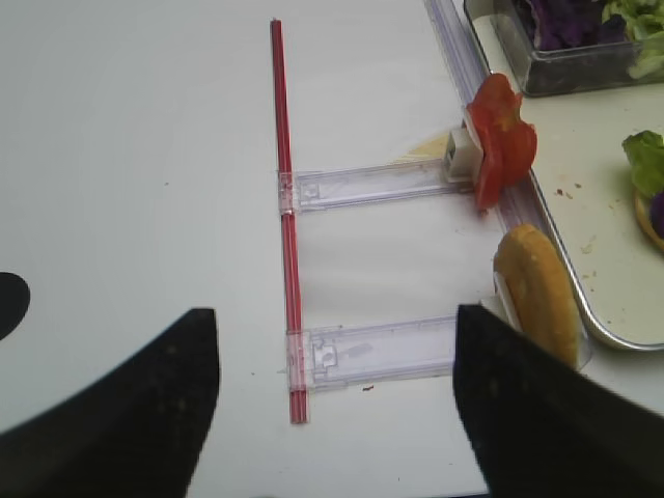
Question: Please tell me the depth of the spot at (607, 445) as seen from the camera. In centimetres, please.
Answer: It's roughly 6.2 cm from the lens.

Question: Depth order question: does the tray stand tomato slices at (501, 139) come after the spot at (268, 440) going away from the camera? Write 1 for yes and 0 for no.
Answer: 1

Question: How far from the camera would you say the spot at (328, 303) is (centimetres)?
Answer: 35.4 cm, roughly.

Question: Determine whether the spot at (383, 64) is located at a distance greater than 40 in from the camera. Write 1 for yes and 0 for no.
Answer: 0

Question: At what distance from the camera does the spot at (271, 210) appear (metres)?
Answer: I'd estimate 0.401 m.

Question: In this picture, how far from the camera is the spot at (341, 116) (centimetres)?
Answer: Its depth is about 45.1 cm.

